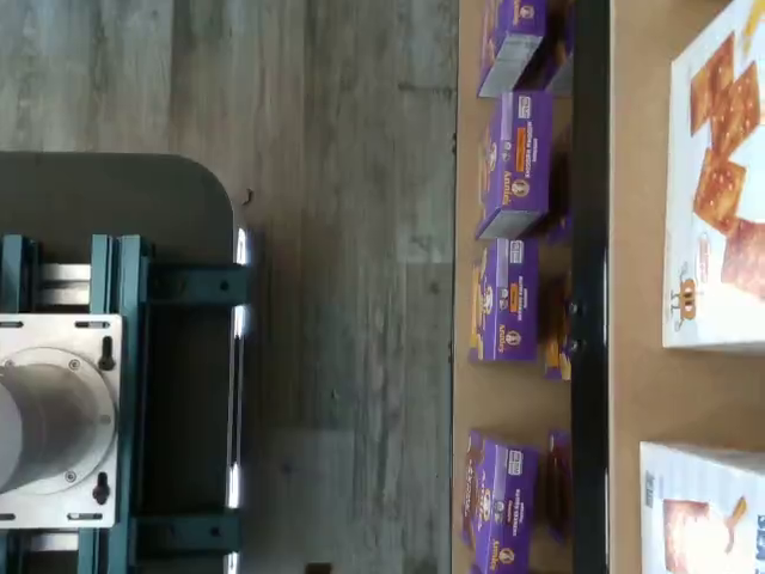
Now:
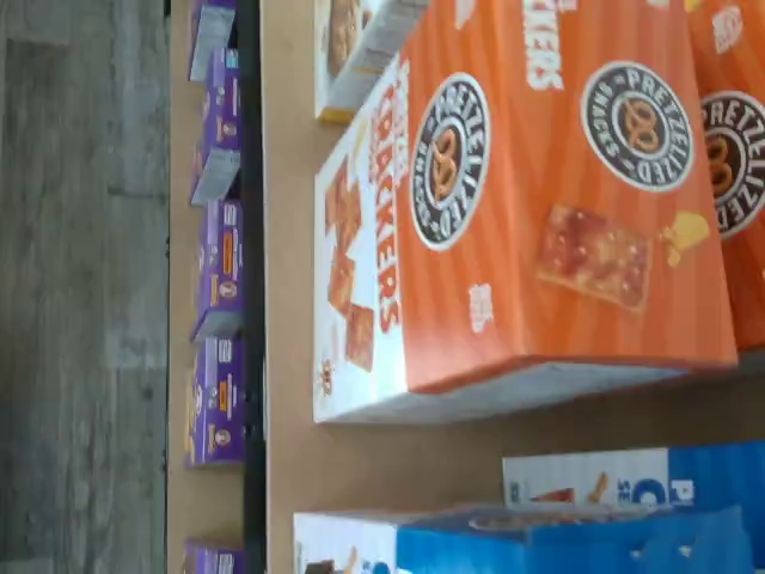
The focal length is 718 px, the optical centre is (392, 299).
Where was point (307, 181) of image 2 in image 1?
[661, 68]
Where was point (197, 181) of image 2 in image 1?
[488, 71]
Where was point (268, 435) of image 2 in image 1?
[610, 357]
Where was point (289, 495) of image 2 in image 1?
[634, 422]
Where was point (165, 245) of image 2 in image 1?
[452, 141]
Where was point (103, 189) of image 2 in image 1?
[394, 84]
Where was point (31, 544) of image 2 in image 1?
[336, 417]
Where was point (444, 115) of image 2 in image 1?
out of view
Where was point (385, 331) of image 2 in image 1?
out of view
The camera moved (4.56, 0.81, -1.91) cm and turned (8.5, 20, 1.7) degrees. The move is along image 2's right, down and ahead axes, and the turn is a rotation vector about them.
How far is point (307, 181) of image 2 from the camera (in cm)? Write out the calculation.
Same point in image 1: (661, 68)
Lens distortion: small
Without the rotation = (661, 68) rotated by (-8.5, -20, -1.7) degrees = (389, 189)
Parallax in x = 389 − 307 = 82 px
Pixels from centre = 389 − 392 = -3 px
Depth = (focal length × move right − pixels from centre × move ahead) / parallax = (718 × 4.56 − (-3) × (-1.91)) / 82 = (3274.08 − 5.73) / 82 = 3268.35 / 82 = 39.9 cm
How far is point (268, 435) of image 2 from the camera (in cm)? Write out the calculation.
Same point in image 1: (610, 357)
Lens distortion: small
Without the rotation = (610, 357) rotated by (-8.5, -20, -1.7) degrees = (358, 460)
Parallax in x = 358 − 268 = 90 px
Pixels from centre = 358 − 392 = -34 px
Depth = (focal length × move right − pixels from centre × move ahead) / parallax = (718 × 4.56 − (-34) × (-1.91)) / 90 = (3274.08 − 64.94) / 90 = 3209.14 / 90 = 35.7 cm
